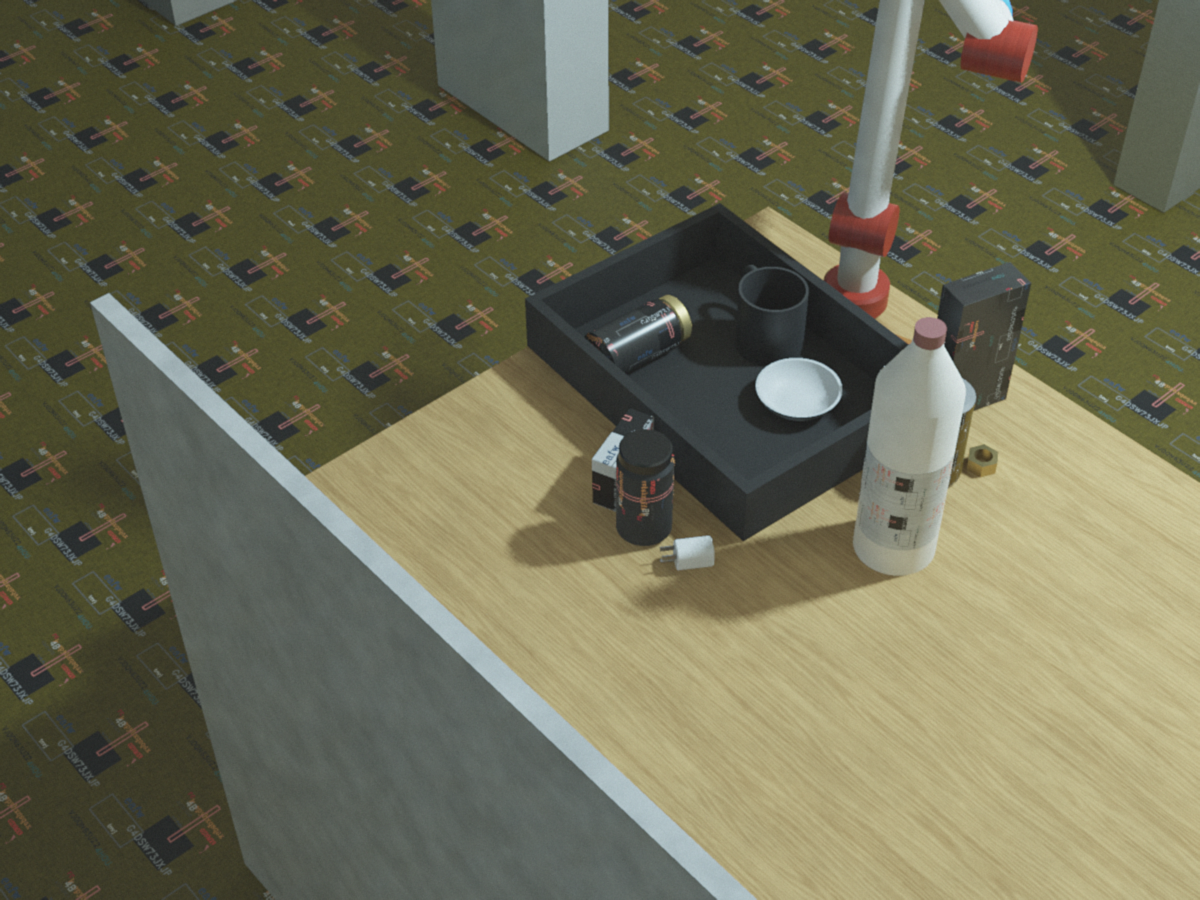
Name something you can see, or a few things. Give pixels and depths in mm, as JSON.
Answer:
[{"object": "nut", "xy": [982, 455], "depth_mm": 1995}, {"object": "jar", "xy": [643, 333], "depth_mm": 2066}]

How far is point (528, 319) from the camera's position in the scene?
82.80 inches

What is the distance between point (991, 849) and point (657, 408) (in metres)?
0.599

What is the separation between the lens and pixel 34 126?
139.51 inches

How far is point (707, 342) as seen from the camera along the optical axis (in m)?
2.137

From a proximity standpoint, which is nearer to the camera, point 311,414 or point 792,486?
point 792,486

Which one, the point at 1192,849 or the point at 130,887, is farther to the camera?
the point at 130,887

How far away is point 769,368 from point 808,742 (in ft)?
1.670

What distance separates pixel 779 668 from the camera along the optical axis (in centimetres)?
179.4

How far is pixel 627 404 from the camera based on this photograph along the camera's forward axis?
1993mm

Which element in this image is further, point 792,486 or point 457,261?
point 457,261

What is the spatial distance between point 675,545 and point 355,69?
2100 millimetres

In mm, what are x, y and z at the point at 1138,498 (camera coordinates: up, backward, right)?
(-54, -1956, 594)

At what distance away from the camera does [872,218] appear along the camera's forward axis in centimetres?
207.3

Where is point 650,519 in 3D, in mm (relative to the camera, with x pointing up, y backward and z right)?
(-73, -1874, 53)

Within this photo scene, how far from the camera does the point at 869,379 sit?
2090mm

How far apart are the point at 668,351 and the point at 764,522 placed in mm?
301

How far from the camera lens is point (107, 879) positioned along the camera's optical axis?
2.338m
